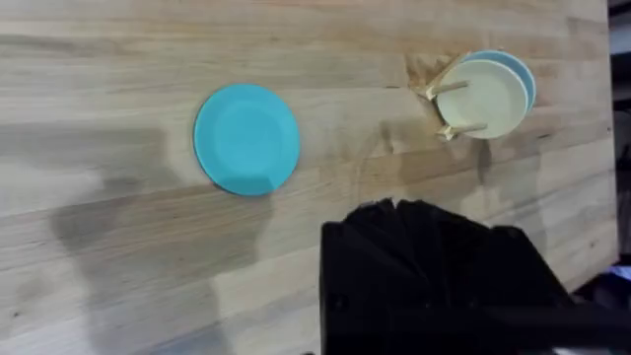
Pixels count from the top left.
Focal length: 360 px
Before I do anything, I need to know how wide the cream plate located at [484, 94] is. Report lengths in inches. Number only.
Answer:
4.4
Tell me the distance from the viewpoint to the cream plate located at [484, 94]. Report lengths in inches. Number only.
Answer:
18.6
